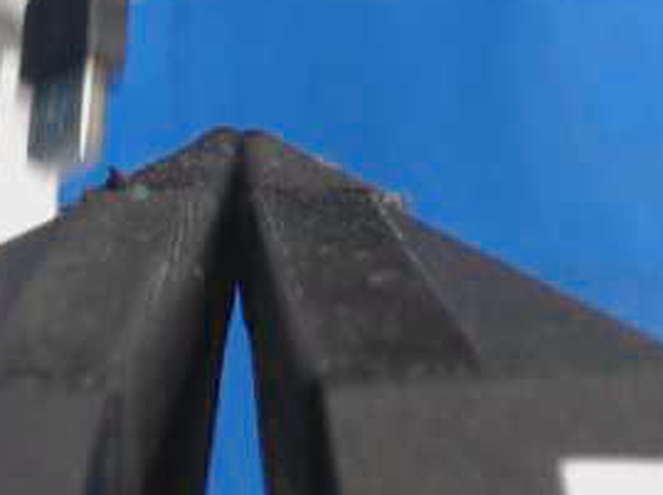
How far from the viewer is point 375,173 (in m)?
0.299

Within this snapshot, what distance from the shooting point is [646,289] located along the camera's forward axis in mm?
296

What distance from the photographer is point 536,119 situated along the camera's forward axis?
1.033ft

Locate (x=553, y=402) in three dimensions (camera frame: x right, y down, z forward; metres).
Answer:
(0.010, 0.007, 0.073)

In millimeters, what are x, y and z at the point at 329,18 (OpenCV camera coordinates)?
(0, -47, 319)

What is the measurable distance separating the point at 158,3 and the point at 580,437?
252 mm

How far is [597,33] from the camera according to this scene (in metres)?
0.332

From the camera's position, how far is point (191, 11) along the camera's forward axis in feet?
1.026

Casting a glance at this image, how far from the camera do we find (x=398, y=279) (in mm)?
98

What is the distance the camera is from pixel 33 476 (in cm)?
6.8

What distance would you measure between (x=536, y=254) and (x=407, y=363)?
21.8 cm

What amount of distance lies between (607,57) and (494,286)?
0.790 ft

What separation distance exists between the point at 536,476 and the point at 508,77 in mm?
256

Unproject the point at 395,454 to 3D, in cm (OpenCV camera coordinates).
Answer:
(0.3, 0.9, 7.0)

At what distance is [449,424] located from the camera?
72mm

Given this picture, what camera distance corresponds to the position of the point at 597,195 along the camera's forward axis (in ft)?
1.007
